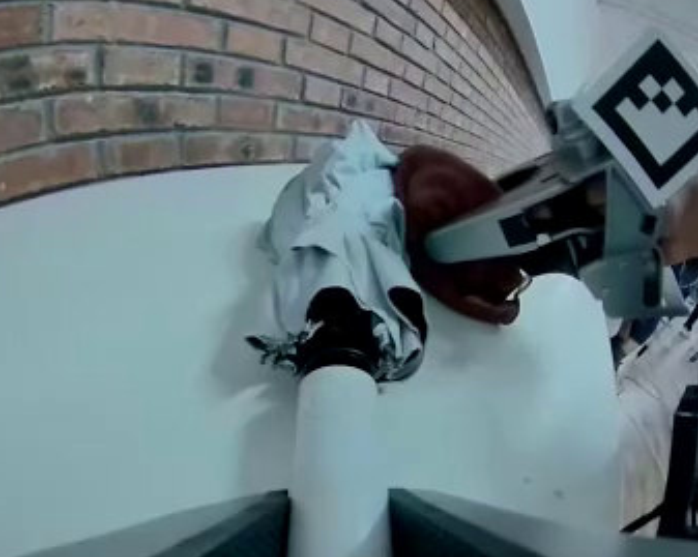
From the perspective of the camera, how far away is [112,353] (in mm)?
145

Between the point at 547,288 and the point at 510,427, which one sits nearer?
the point at 510,427

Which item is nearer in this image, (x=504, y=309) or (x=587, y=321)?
(x=504, y=309)

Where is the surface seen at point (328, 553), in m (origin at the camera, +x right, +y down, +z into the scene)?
(-0.005, 0.077, 0.068)

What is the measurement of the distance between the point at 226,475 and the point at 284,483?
0.97 inches

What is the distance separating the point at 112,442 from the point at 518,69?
7.149ft

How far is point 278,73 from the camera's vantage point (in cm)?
53.2

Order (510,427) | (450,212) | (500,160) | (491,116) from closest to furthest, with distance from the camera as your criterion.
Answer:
1. (510,427)
2. (450,212)
3. (491,116)
4. (500,160)

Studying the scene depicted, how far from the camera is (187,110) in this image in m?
0.43

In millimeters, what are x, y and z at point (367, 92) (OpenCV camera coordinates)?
(47, -466, 745)

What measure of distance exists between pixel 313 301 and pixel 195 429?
80 millimetres

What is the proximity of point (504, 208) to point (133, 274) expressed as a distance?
25.8 cm

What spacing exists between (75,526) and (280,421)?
0.323ft

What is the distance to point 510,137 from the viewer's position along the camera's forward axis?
76.22 inches

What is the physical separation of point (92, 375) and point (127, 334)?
0.04 m

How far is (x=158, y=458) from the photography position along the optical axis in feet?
0.34

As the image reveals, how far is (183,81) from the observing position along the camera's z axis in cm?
40.8

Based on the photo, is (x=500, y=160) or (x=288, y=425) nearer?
(x=288, y=425)

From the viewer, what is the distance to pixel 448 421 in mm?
156

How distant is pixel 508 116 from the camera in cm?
172.6

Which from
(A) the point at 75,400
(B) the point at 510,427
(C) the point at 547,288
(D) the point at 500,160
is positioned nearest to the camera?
(A) the point at 75,400

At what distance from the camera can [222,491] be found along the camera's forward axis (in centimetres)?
10.1

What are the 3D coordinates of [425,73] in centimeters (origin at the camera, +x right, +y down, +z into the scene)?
(23.5, -64.0, 90.2)
